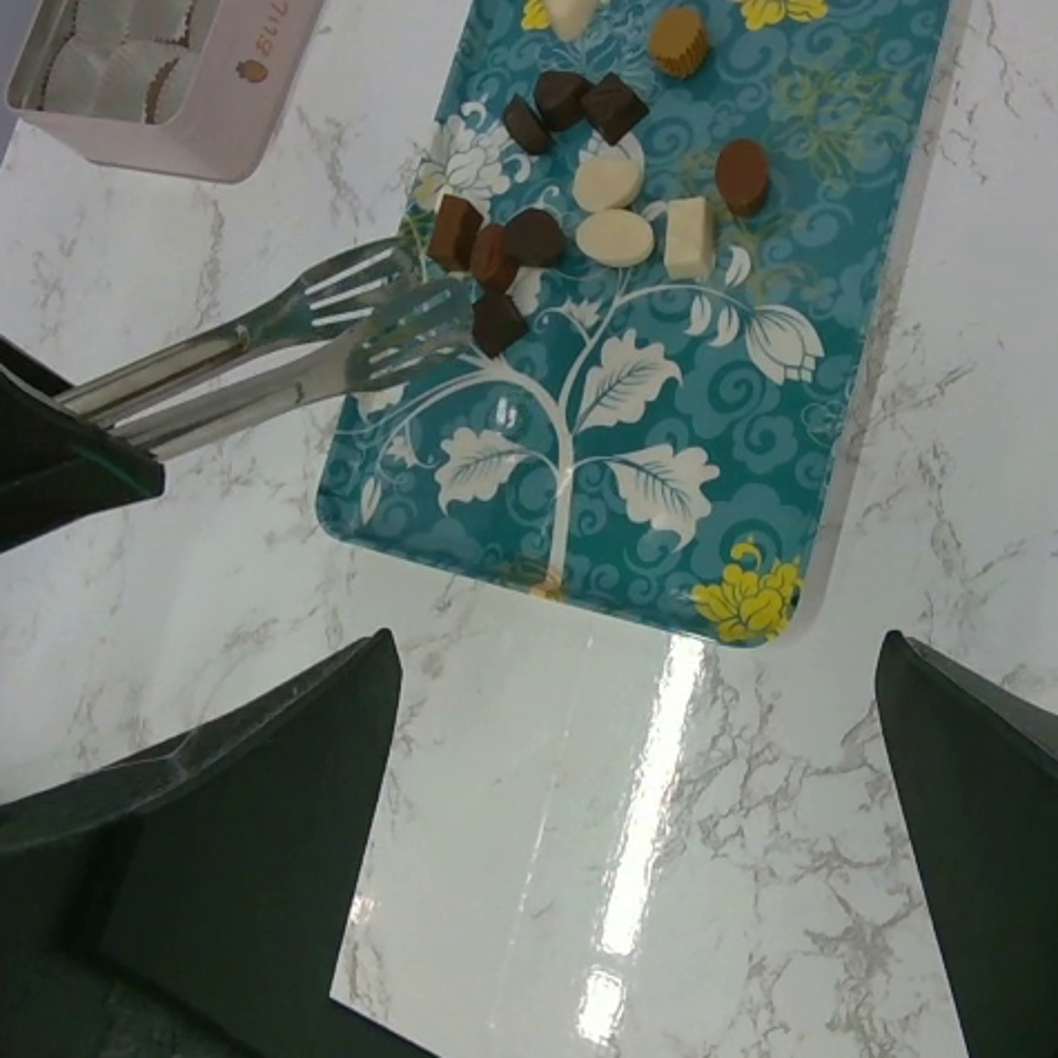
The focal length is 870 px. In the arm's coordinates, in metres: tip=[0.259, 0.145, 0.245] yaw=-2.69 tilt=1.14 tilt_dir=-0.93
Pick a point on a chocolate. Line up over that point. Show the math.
Chocolate: pixel (615, 110)
Spot straight below the gripper: (844, 711)
Gap right in the image ≈ -0.092 m
Gap up in the image ≈ 0.299 m
Image right, in the arm's axes = (cos(yaw), sin(yaw)) = (cos(-2.69), sin(-2.69)) = (-0.900, -0.436)
Image up, in the arm's axes = (-sin(yaw), cos(yaw)) = (0.436, -0.900)
Move = gap right · image right + gap up · image up = -0.092 · (-0.900, -0.436) + 0.299 · (0.436, -0.900) = (0.213, -0.229) m
Target = tip + move = (0.259, 0.145) + (0.213, -0.229) = (0.472, -0.084) m
Distance to move = √(0.213² + (-0.229)²) = 0.313 m
Lined up before moving (within 0.02 m)? 0.313 ≥ 0.02, so no
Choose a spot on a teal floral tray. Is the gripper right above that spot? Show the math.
Teal floral tray: pixel (631, 468)
Spot straight below the gripper: (844, 711)
Gap right in the image ≈ -0.091 m
Gap up in the image ≈ 0.114 m
Image right, in the arm's axes = (cos(yaw), sin(yaw)) = (cos(-2.69), sin(-2.69)) = (-0.900, -0.436)
Image up, in the arm's axes = (-sin(yaw), cos(yaw)) = (0.436, -0.900)
Move = gap right · image right + gap up · image up = -0.091 · (-0.900, -0.436) + 0.114 · (0.436, -0.900) = (0.132, -0.063) m
Target = tip + move = (0.259, 0.145) + (0.132, -0.063) = (0.391, 0.082) m
Distance to move = √(0.132² + (-0.063)²) = 0.146 m
Lined up (within 0.02 m)? 0.146 ≥ 0.02, so no
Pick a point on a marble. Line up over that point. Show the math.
Marble: pixel (640, 851)
Spot straight below the gripper: (844, 711)
Gap right in the image ≈ -0.092 m
Gap up in the image ≈ -0.059 m
Image right, in the arm's axes = (cos(yaw), sin(yaw)) = (cos(-2.69), sin(-2.69)) = (-0.900, -0.436)
Image up, in the arm's axes = (-sin(yaw), cos(yaw)) = (0.436, -0.900)
Move = gap right · image right + gap up · image up = -0.092 · (-0.900, -0.436) + (-0.059) · (0.436, -0.900) = (0.057, 0.093) m
Target = tip + move = (0.259, 0.145) + (0.057, 0.093) = (0.316, 0.238) m
Distance to move = √(0.057² + 0.093²) = 0.109 m
Lined up before moving (within 0.02 m)? 0.109 ≥ 0.02, so no
